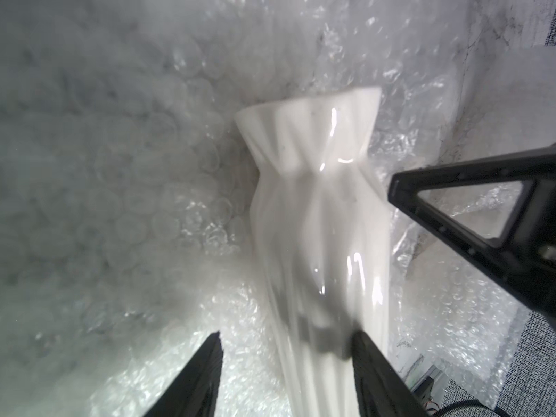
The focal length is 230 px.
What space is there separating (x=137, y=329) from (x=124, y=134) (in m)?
0.07

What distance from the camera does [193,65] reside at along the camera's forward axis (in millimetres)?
81

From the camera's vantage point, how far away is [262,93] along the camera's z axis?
0.321ft

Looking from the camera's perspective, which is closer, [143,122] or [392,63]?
[143,122]

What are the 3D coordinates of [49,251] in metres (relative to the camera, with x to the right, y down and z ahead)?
(-0.068, 0.012, 0.069)

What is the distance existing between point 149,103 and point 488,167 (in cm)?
13.7

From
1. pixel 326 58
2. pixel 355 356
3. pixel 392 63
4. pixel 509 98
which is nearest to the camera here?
pixel 355 356

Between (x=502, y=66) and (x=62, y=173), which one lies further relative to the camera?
(x=502, y=66)

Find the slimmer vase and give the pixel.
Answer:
[316,202]

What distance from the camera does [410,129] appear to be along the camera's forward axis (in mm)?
178

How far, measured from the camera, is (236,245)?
0.11m

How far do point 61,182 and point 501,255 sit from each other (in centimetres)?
16.9

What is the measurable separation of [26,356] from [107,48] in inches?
3.57

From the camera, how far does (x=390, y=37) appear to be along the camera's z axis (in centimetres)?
13.9

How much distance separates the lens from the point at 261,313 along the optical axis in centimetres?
12.9

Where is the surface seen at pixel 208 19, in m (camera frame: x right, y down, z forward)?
(-0.024, -0.060, 0.080)

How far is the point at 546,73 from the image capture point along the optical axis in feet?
0.71

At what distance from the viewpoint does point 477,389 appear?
0.20 meters
